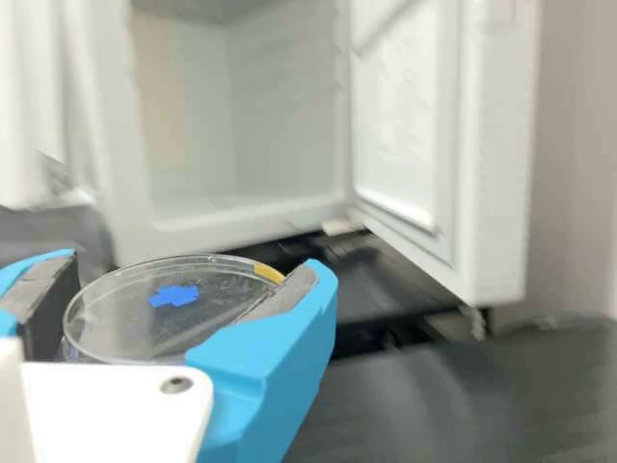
- How far do you reckon the surface at 218,60 is from the surface at 463,61 (metres)?
- ~0.541 meters
- What's the camera's distance to the surface at 597,221 (metres)?
- ~0.321 meters
- Distance from camera to the surface at 496,399: does it exceed 0.1 meters? (Y/N)
- Y
- Say the depth of the surface at 72,210. (in metres)
- ~0.344 meters
- Quick check: how far is the surface at 395,62 from the surface at 597,221 (metres)?
- ~0.207 meters
- Find the depth of the surface at 218,60. (in metres)
- ~0.698 meters
